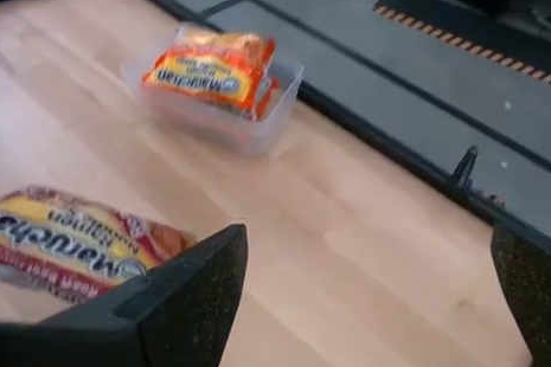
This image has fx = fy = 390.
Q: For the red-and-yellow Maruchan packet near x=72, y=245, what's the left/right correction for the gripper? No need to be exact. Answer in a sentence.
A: Relative to the jaws, the side-to-side position of the red-and-yellow Maruchan packet near x=72, y=245 is 16 cm left.
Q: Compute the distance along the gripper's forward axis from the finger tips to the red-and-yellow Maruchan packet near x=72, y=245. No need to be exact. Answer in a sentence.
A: Measured along the approach axis, the fingertips are short of the red-and-yellow Maruchan packet near x=72, y=245 by 10 cm.
